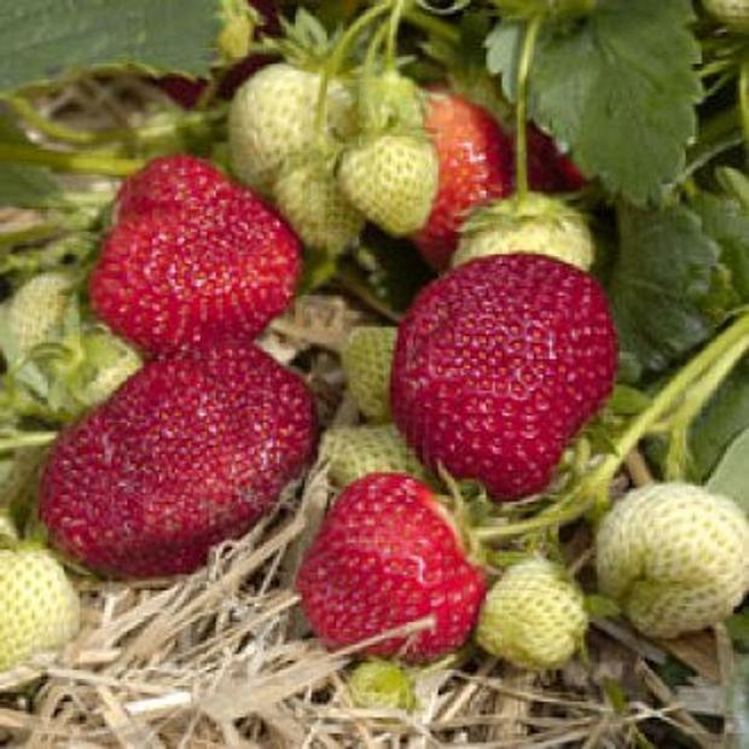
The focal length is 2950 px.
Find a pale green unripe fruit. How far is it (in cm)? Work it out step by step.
Location: (673, 557)
Edge pixels: (596, 545), (748, 569)
Apparent span = sqrt((748 - 596)^2 + (569 - 545)^2) = 154 px
True span: about 2.5 cm
Distance from the camera = focal length * true span / apparent span = 2950 * 2.5 / 154 = 47.9 cm
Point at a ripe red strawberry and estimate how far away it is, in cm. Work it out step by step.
Location: (178, 462)
Edge pixels: (52, 541), (303, 384)
Apparent span = sqrt((303 - 52)^2 + (541 - 384)^2) = 296 px
True span: about 5.1 cm
Distance from the camera = focal length * true span / apparent span = 2950 * 5.1 / 296 = 50.8 cm
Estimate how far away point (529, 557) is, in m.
0.49
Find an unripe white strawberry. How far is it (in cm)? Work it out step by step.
Location: (527, 231)
Edge pixels: (462, 231), (590, 232)
Apparent span = sqrt((590 - 462)^2 + (232 - 231)^2) = 128 px
True span: about 2.3 cm
Distance from the camera = focal length * true span / apparent span = 2950 * 2.3 / 128 = 53.0 cm
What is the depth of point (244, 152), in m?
0.55
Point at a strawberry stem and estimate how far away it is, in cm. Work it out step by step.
Location: (524, 109)
Edge pixels: (520, 198), (532, 19)
Apparent span = sqrt((532 - 520)^2 + (198 - 19)^2) = 179 px
True span: about 3.2 cm
Distance from the camera = focal length * true span / apparent span = 2950 * 3.2 / 179 = 52.7 cm
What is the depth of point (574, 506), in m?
0.49
